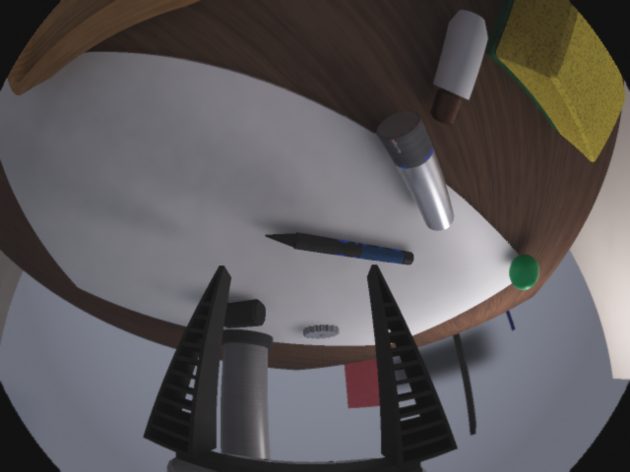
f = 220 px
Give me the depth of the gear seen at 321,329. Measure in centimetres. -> roughly 26.9 centimetres
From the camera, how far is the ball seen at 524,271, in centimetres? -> roughly 15.7 centimetres
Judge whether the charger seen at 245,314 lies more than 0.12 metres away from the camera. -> yes
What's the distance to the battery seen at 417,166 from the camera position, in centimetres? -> roughly 7.3 centimetres
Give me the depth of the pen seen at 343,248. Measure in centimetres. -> roughly 12.7 centimetres
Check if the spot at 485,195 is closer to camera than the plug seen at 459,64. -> no
